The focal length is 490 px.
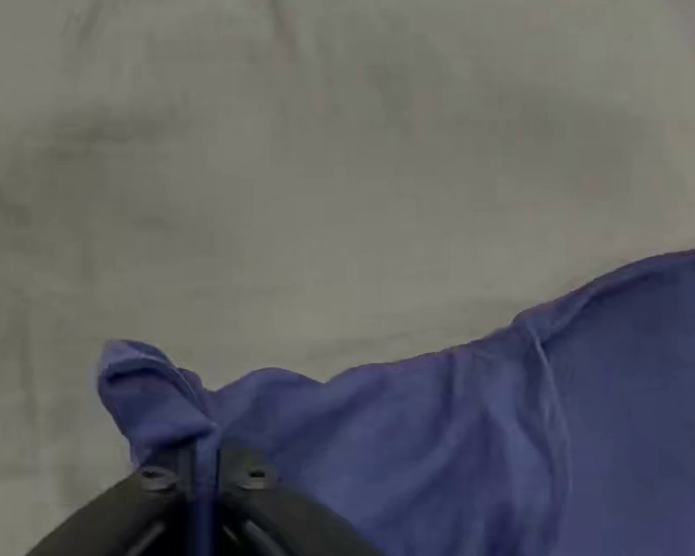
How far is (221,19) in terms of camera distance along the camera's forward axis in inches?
8.74

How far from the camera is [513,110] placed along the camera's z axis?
295 millimetres

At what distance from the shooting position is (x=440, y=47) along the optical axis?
280 mm

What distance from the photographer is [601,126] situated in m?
0.339

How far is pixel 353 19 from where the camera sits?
0.847ft

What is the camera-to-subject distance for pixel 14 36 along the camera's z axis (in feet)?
0.570
